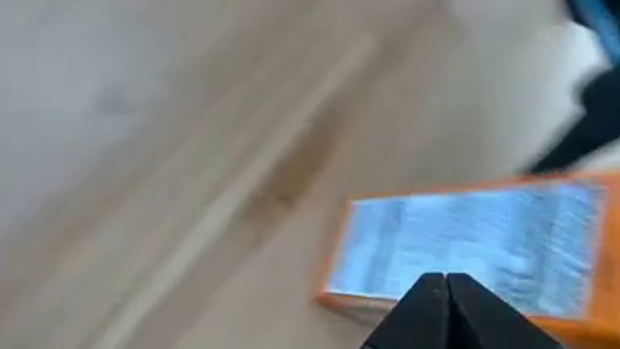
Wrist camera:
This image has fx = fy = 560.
Depth estimate for the spot at pixel (472,294), please.
A) 59 millimeters
B) 89 millimeters
B)
Depth estimate for the box at (537,261), please.
A) 508 millimeters
B) 65 millimeters
C) 257 millimeters
D) 129 millimeters
D)
Depth estimate for the spot at pixel (570,147), please.
A) 212 millimeters
B) 104 millimeters
A)
Depth estimate for the spot at pixel (83,142), please.
A) 166 millimeters
B) 104 millimeters
C) 267 millimeters
A)
